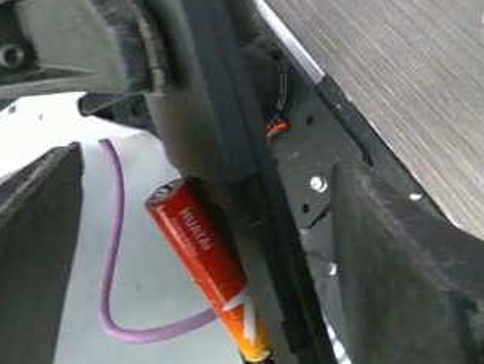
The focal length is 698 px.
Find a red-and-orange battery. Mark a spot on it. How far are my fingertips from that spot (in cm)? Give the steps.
Where the fingertips would meet: at (203, 168), depth ≈ 14.9 cm
Red-and-orange battery: at (214, 264), depth ≈ 14.4 cm
Forward = object depth - fingertip depth = 14.4 - 14.9 = -0.5 cm
Right of the fingertips ≈ 0.2 cm
Down from the fingertips ≈ 1.9 cm
Total distance = sqrt(forward^2 + right^2 + down^2) = sqrt((-0.5)^2 + 0.2^2 + 1.9^2) = 2.0 cm
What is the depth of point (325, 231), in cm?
43.8
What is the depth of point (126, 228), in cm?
59.5
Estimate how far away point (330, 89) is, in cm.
45.9
